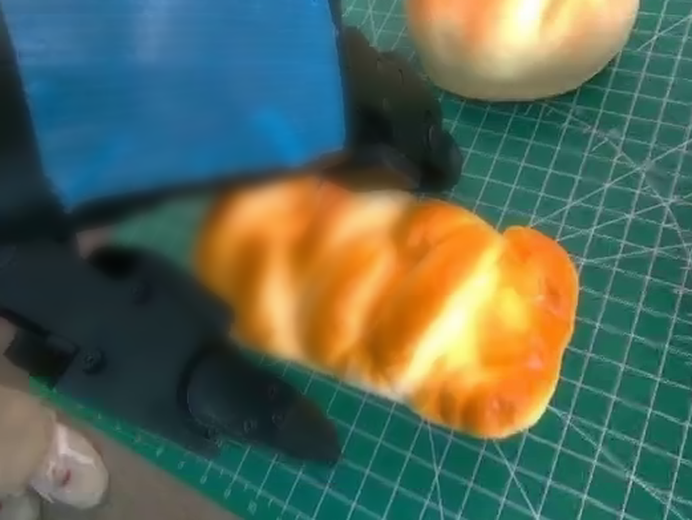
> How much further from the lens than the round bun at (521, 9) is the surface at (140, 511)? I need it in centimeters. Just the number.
69.1
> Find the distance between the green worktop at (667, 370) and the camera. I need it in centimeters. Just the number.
15.0
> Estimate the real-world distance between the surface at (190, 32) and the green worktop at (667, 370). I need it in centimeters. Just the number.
15.3
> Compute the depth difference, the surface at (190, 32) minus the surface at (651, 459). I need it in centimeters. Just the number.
-7.5
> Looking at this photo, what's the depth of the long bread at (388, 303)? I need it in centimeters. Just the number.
13.2
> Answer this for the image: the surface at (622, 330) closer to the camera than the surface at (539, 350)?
no
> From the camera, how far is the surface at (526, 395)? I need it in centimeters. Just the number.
12.2
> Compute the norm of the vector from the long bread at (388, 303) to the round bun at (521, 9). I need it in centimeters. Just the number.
10.4
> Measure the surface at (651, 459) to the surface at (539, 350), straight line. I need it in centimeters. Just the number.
5.2
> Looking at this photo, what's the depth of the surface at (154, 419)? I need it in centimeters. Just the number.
8.7
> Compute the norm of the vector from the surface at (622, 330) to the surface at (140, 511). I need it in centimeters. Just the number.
90.1
